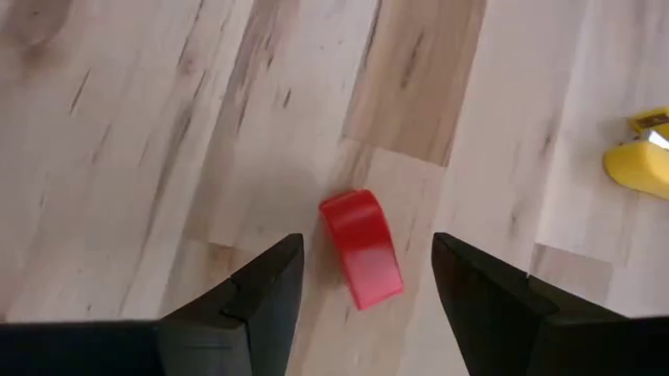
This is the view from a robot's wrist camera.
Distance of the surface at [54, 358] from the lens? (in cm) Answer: About 3.5 cm
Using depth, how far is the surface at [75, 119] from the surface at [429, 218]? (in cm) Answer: About 12.8 cm
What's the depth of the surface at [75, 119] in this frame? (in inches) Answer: About 4.4 in
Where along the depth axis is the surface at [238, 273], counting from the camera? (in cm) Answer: About 7.6 cm
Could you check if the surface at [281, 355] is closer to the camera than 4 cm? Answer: No
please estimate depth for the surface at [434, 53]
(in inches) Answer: About 5.2 in
